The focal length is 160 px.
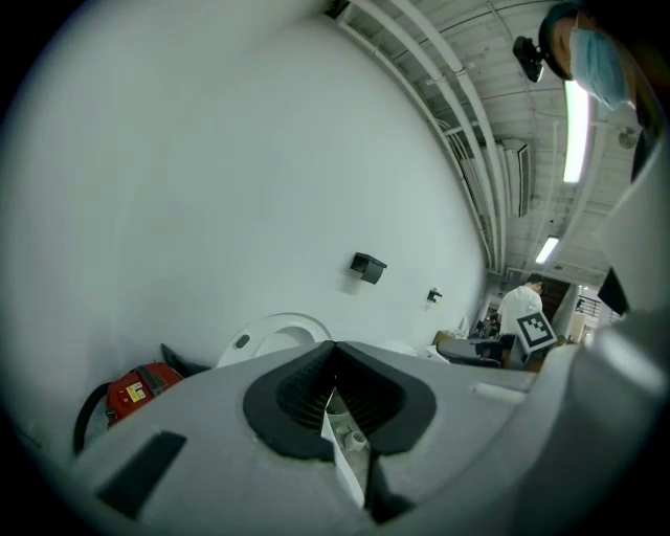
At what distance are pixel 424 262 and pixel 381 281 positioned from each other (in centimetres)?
60.0

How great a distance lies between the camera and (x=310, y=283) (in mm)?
783

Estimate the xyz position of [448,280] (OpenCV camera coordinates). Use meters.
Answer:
(1.489, 0.199, 1.830)

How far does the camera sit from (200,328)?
0.53m

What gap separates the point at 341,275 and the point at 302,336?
0.48 m

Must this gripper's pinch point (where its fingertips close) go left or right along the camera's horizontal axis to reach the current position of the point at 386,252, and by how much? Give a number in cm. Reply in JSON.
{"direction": "right", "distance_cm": 33.8}

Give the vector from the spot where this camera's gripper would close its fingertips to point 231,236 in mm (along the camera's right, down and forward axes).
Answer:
(-420, -168, 447)

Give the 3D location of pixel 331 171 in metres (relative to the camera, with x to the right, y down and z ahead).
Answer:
(-0.023, -0.469, 0.722)

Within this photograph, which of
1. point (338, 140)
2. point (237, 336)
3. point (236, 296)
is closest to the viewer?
point (237, 336)

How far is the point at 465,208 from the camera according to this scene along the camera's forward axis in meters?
1.83

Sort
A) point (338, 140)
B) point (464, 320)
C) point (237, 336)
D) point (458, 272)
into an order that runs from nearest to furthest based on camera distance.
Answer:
point (237, 336), point (338, 140), point (458, 272), point (464, 320)

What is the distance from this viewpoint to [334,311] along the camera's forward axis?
0.90 metres

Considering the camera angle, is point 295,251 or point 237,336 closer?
point 237,336

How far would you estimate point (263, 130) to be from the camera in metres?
0.52

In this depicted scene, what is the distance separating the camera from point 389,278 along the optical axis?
1.12m

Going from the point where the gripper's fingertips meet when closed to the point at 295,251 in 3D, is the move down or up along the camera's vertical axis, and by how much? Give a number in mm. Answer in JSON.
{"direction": "up", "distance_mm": 115}

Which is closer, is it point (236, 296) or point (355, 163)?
point (236, 296)

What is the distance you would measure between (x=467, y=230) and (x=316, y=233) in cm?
248.6

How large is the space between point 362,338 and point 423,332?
1106mm

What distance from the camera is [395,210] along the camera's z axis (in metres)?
1.02

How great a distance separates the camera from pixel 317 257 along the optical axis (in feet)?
2.55

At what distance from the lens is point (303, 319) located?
1.453 ft

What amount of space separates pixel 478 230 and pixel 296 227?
11.445 ft

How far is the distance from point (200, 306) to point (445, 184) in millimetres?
2197

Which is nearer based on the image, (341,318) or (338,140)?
(338,140)

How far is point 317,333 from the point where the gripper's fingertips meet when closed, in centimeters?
40.0

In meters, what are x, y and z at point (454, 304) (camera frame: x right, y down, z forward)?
(1.985, 0.655, 2.239)
